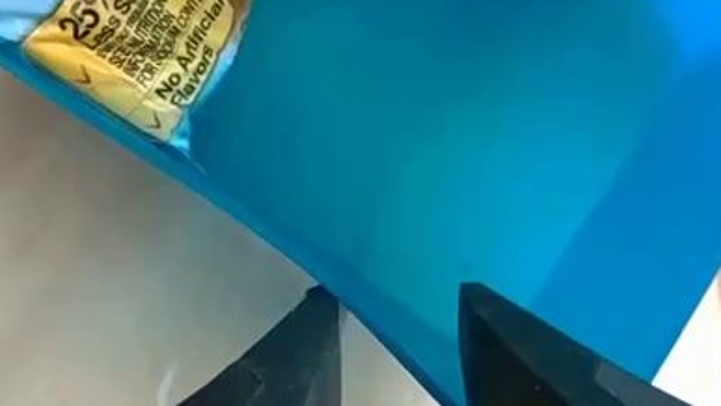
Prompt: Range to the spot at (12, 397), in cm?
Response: About 12.2 cm from the camera.

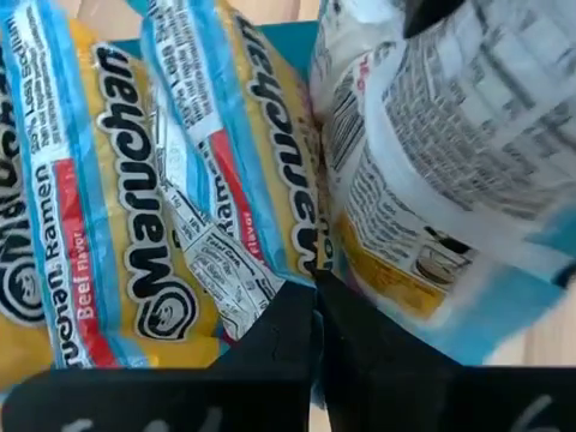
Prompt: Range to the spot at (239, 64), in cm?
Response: About 10.4 cm from the camera.

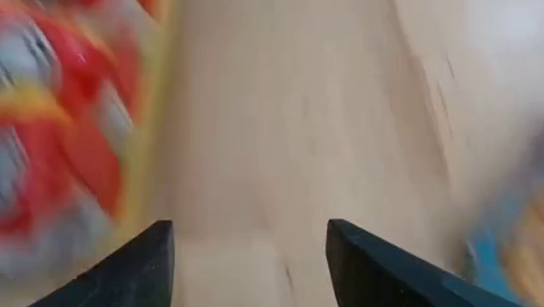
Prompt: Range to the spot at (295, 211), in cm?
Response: About 18.9 cm from the camera.

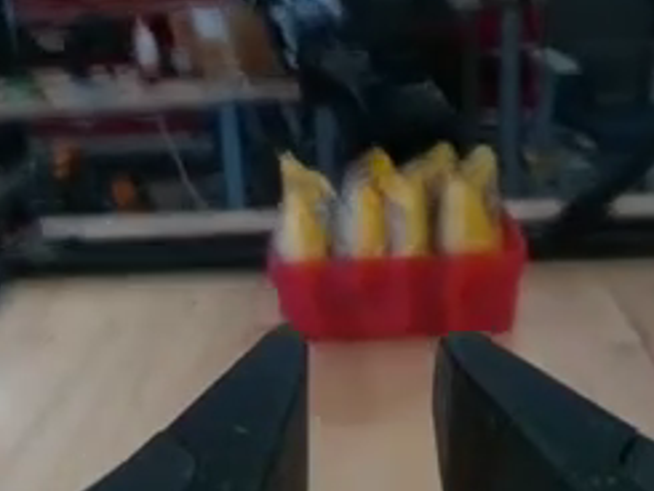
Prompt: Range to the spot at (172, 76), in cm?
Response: About 301.1 cm from the camera.

